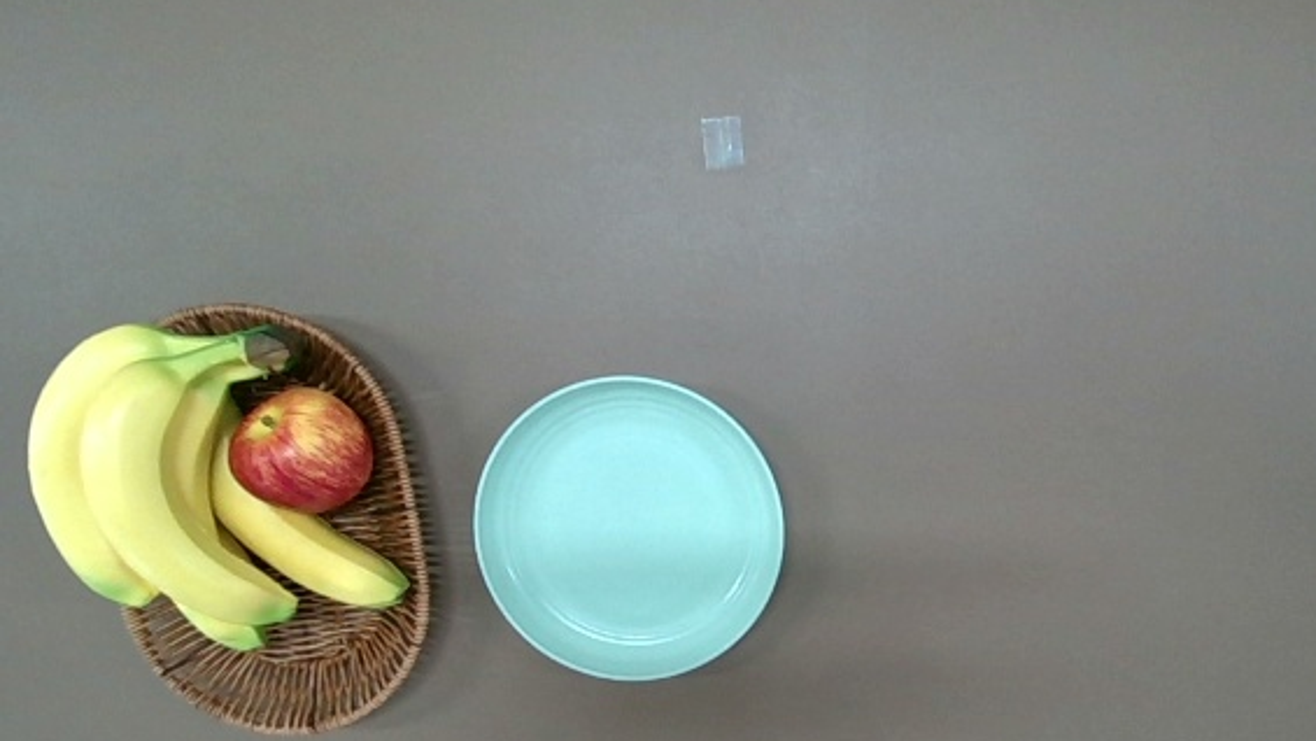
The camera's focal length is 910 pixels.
> To slide the red-yellow apple to the nearest side edge of the photo, which way should it move, left or right?
left
> Because of the red-yellow apple, which side of the frame is the risky lane, left or right?
left
> At the same range, which of the red-yellow apple or the plate at (630, 502) would return more points to a depth camera?
the plate
> Would the plate at (630, 502) fit inside a box that only just holds the red-yellow apple?
no
> Which side of the frame, right or left, is free of the brown wicker basket at (338, 660)?
right
